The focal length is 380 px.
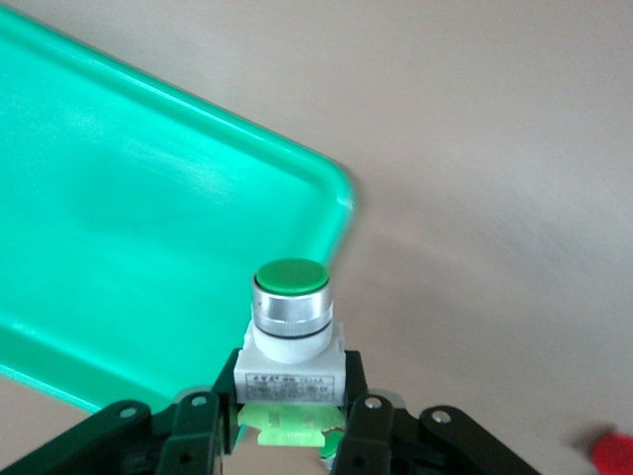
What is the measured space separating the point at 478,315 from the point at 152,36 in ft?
0.962

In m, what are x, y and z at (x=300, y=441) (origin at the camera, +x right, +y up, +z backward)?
(-0.007, -0.069, -0.132)

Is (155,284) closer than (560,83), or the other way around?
(560,83)

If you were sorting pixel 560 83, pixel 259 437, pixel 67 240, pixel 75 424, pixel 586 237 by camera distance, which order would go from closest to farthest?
pixel 259 437, pixel 560 83, pixel 586 237, pixel 67 240, pixel 75 424

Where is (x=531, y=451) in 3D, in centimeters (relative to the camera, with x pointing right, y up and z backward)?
(17.2, -17.1, -30.9)

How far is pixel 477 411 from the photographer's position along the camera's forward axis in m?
0.302

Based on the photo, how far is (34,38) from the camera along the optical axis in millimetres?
228

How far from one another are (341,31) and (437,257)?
0.162m

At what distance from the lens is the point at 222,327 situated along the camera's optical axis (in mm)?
296

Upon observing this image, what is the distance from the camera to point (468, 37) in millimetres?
233

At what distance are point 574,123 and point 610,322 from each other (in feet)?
0.480

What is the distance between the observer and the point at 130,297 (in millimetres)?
294

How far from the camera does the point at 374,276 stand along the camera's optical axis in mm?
278

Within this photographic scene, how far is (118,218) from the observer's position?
0.911ft

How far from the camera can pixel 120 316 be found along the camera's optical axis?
300 millimetres

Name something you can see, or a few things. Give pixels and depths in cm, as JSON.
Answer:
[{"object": "green cap", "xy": [293, 276], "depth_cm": 12.7}]

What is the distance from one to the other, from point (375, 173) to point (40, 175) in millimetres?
239

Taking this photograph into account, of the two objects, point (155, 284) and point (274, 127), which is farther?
point (155, 284)
